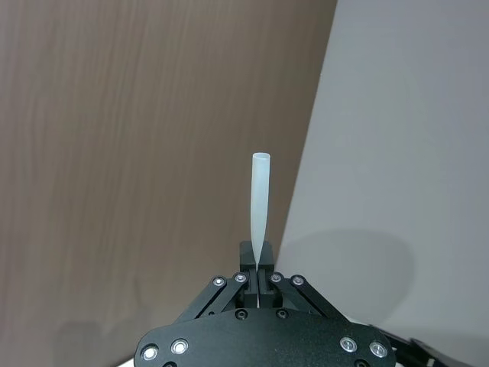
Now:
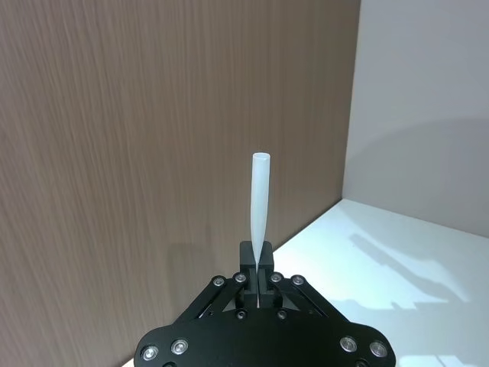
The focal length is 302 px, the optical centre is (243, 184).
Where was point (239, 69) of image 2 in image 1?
[212, 159]
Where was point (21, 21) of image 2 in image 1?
[80, 103]
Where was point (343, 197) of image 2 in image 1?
hidden
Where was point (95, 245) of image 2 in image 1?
[66, 276]
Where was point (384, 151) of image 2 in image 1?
[313, 244]
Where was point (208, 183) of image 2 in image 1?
[169, 243]
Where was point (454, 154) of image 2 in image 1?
[364, 256]
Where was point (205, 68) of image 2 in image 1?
[189, 154]
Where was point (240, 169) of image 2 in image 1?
[196, 236]
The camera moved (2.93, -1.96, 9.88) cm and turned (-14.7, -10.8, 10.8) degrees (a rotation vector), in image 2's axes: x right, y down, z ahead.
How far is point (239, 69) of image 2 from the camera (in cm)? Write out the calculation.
Same point in image 1: (212, 159)
Lens distortion: small
With the camera's turn undone = (212, 159) rotated by (14.7, 10.8, -10.8) degrees = (257, 79)
Shift in x = 257 - 239 = 18 px
Pixels from centre = 257 - 243 = 14 px
Depth = (focal length * move right - pixels from centre * move ahead) / shift = (302 * 2.93 - 14 * 9.88) / 18 = (884.86 - 138.32) / 18 = 746.54 / 18 = 41.5 cm
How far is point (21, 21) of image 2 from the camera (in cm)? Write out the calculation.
Same point in image 1: (80, 103)
Lens distortion: small
With the camera's turn undone = (80, 103) rotated by (14.7, 10.8, -10.8) degrees = (117, 52)
Shift in x = 117 - 21 = 96 px
Pixels from centre = 117 - 243 = -126 px
Depth = (focal length * move right - pixels from centre * move ahead) / shift = (302 * 2.93 - (-126) * 9.88) / 96 = (884.86 - (-1244.88)) / 96 = 2129.74 / 96 = 22.2 cm
